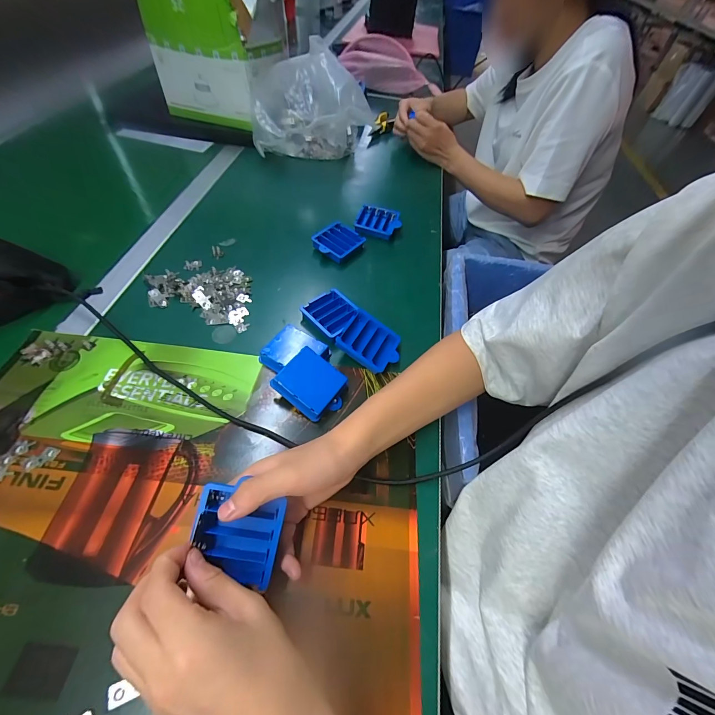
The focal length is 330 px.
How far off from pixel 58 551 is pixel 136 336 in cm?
23.6

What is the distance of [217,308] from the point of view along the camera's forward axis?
0.456 m

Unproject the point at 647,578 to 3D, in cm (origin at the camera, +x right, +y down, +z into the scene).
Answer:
(16.7, 12.7, 19.1)

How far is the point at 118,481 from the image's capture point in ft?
1.055

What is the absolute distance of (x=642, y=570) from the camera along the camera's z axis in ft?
0.646

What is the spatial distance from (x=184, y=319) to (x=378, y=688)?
1.431 ft

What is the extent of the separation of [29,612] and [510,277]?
711 mm

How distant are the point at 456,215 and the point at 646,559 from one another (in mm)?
1001

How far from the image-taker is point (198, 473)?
1.093 feet

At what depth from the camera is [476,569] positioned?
360 mm

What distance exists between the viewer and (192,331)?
435 millimetres

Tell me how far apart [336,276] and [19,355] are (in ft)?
1.333

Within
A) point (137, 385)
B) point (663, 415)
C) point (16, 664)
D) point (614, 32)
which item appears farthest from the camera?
point (614, 32)

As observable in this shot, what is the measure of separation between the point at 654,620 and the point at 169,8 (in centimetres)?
99.1

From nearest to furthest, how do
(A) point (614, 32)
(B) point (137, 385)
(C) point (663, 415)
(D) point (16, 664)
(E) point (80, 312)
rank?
(C) point (663, 415), (D) point (16, 664), (B) point (137, 385), (E) point (80, 312), (A) point (614, 32)

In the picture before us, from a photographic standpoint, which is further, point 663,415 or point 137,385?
point 137,385

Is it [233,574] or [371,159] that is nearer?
[233,574]

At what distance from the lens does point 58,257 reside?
2.707 ft

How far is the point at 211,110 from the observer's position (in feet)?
2.381

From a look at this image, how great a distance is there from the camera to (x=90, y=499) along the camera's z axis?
1.017ft

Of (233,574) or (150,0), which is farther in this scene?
(150,0)

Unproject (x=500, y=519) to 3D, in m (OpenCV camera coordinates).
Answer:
(0.138, 0.157, 0.319)

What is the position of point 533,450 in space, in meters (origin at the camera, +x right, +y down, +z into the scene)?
(0.147, 0.078, 0.277)
